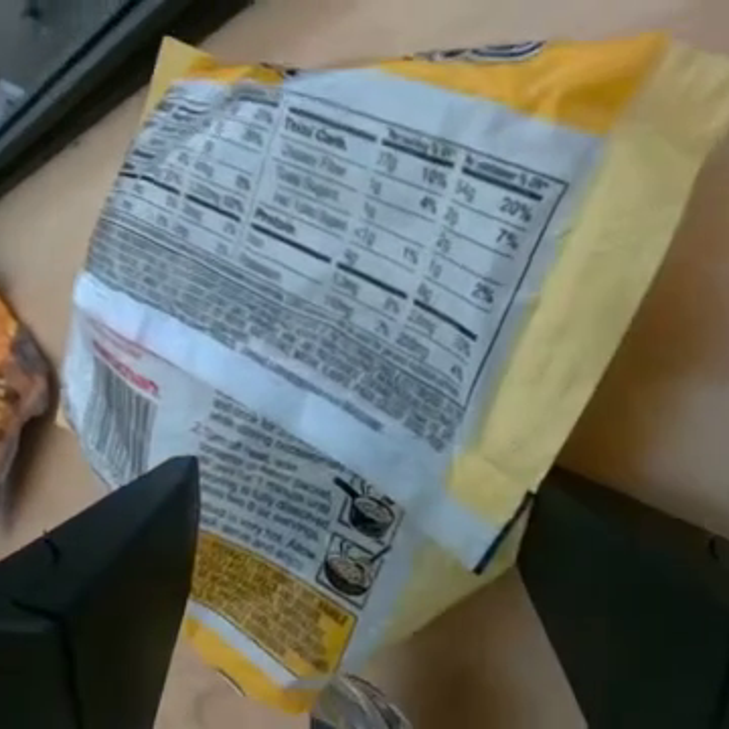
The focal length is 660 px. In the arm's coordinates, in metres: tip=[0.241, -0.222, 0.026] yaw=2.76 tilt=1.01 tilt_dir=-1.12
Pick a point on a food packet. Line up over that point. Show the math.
Food packet: pixel (343, 347)
Spot straight below the gripper: (349, 480)
Error right in the picture ≈ 0.008 m
Error up in the picture ≈ 0.020 m
Picture right, in the arm's axes = (cos(yaw), sin(yaw)) = (cos(2.76), sin(2.76)) = (-0.928, 0.372)
Picture up, in the arm's axes = (-sin(yaw), cos(yaw)) = (-0.372, -0.928)
Move = error right × picture right + error up × picture up = 0.008 × (-0.928, 0.372) + 0.020 × (-0.372, -0.928) = (-0.015, -0.016) m
Goal = tip + move = (0.241, -0.222) + (-0.015, -0.016) = (0.226, -0.238) m
Distance to move = √((-0.015)² + (-0.016)²) = 0.022 m
Already lined up (within 0.02 m)? 0.022 ≥ 0.02, so no
